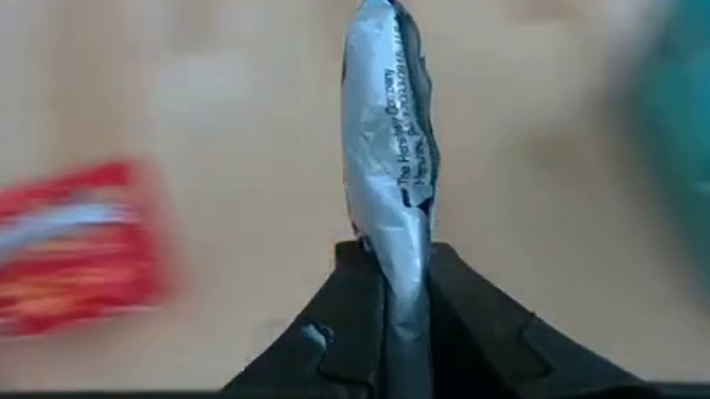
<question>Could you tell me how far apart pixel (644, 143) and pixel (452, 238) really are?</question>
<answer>around 3.5in</answer>
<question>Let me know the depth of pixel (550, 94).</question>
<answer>around 9.9in</answer>
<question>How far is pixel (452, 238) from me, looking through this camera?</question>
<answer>around 8.9in</answer>
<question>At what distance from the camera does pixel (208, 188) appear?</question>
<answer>around 9.3in</answer>
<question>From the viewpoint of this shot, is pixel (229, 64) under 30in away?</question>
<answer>yes</answer>
